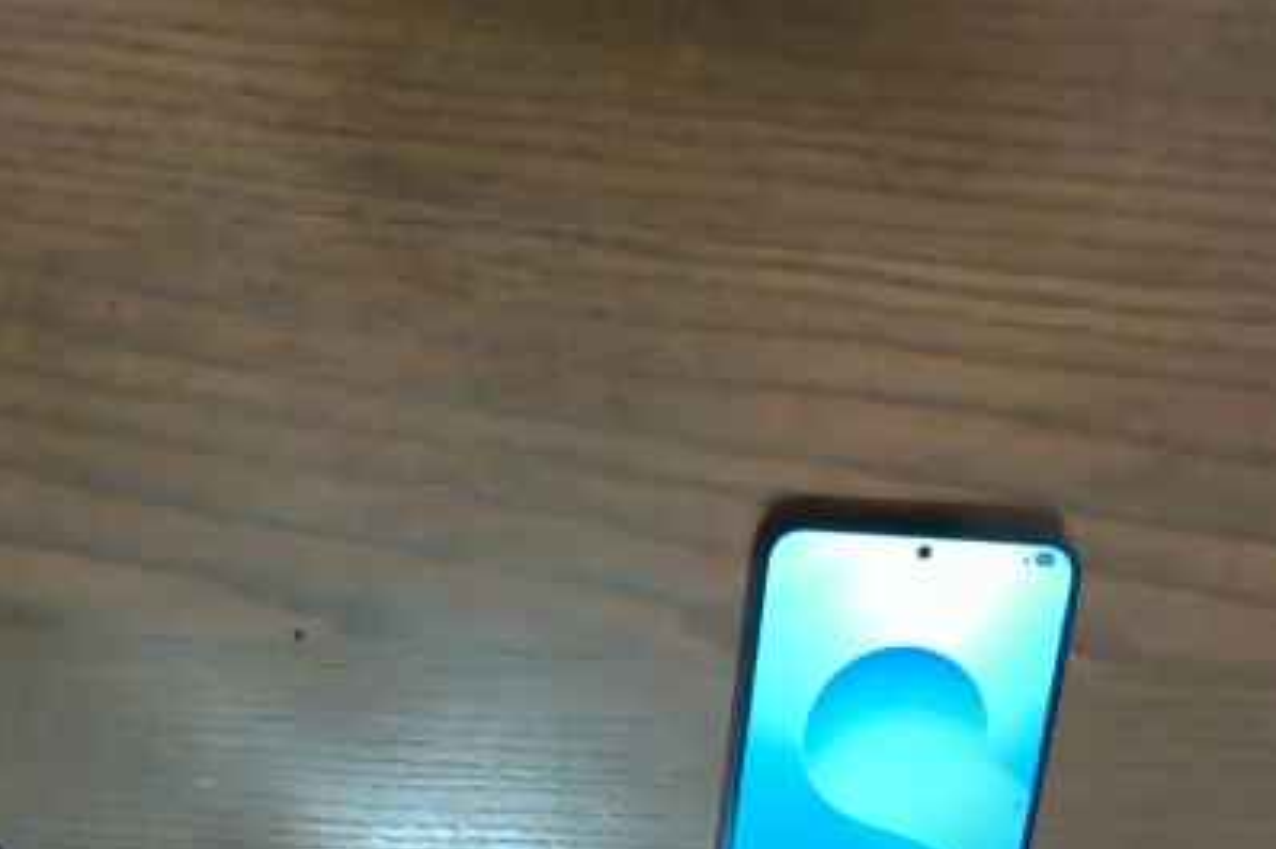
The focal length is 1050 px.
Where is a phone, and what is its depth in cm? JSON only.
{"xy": [908, 613], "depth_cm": 24.1}
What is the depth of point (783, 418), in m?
0.239
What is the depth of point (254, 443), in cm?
23.5
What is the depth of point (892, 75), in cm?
22.4
